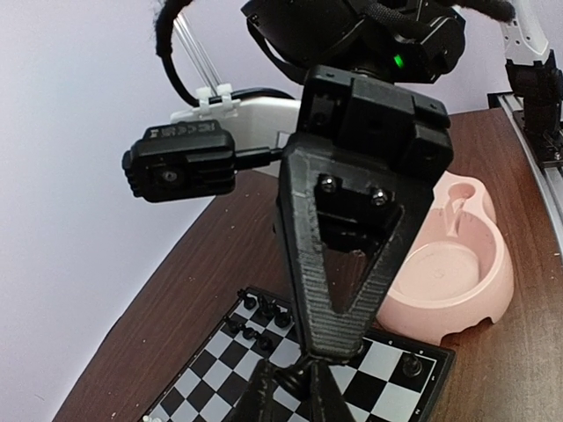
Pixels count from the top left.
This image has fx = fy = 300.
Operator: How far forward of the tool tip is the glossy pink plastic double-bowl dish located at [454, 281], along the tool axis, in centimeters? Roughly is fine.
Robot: 16
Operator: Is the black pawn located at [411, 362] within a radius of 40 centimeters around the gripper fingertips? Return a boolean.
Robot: True
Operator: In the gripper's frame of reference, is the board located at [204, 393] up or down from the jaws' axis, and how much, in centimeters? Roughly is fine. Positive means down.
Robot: 21
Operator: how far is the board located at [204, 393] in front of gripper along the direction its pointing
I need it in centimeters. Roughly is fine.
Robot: 12
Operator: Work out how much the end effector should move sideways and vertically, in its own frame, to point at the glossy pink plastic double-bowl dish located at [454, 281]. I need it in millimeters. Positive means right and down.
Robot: 168, 84
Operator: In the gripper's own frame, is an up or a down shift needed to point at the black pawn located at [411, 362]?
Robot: down
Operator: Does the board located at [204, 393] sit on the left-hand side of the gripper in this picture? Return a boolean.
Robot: True
